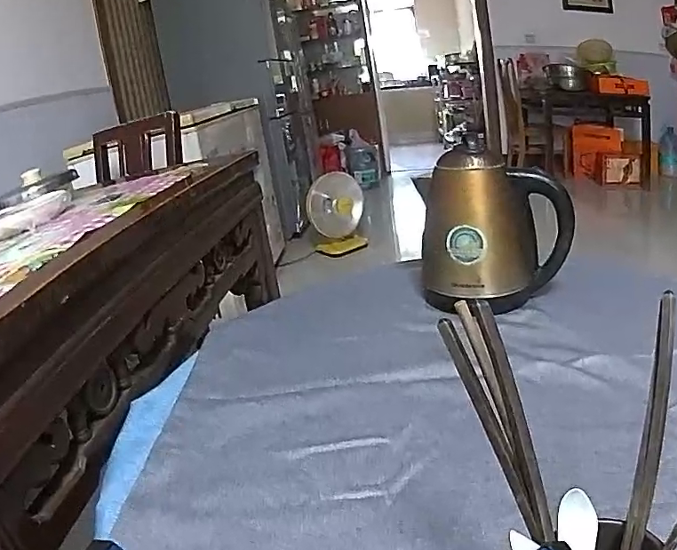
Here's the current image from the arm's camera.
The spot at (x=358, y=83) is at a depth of 4.69 m.
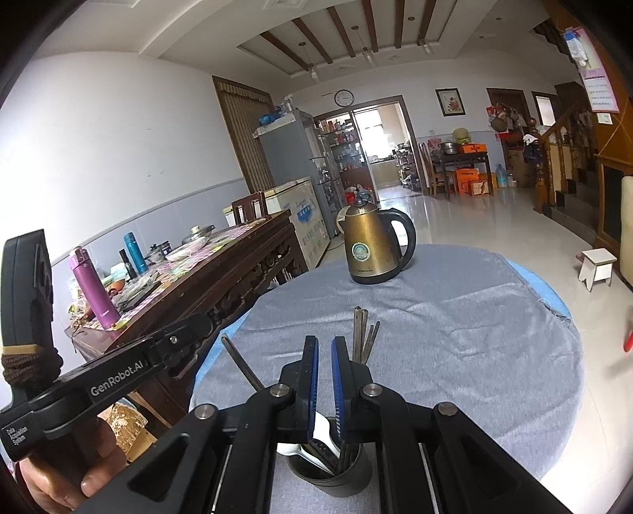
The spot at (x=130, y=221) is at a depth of 1.20 m.
